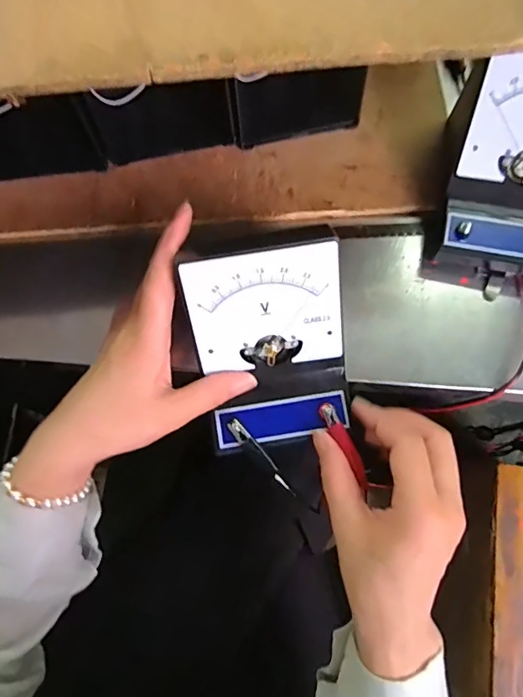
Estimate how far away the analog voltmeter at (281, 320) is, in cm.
28.7
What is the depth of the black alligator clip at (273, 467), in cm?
30.1
